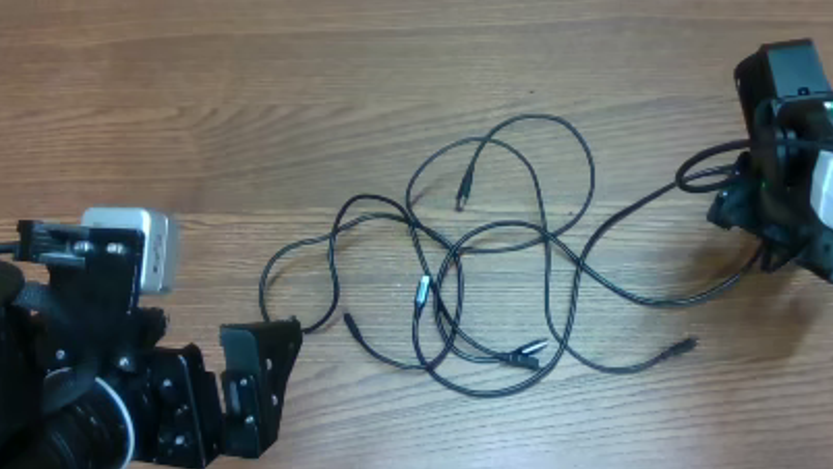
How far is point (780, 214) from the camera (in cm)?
70.6
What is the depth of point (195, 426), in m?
0.46
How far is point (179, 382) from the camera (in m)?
0.46
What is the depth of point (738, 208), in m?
0.79
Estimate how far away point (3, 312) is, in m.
0.37
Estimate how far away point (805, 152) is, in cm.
60.5
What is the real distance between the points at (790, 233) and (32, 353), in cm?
56.4
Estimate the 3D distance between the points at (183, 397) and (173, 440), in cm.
2.8
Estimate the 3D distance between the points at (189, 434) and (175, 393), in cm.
2.3
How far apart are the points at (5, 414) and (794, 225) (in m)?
0.56
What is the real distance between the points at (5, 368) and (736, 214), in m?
0.59
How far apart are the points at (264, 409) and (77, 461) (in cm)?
9.2
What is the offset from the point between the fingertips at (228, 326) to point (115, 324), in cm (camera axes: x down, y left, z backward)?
-0.8, 4.1, 7.4
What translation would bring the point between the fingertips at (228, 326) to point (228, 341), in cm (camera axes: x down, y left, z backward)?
-0.2, -2.2, 9.2
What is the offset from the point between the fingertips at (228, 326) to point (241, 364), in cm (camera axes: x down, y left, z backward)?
1.0, -2.8, 9.1
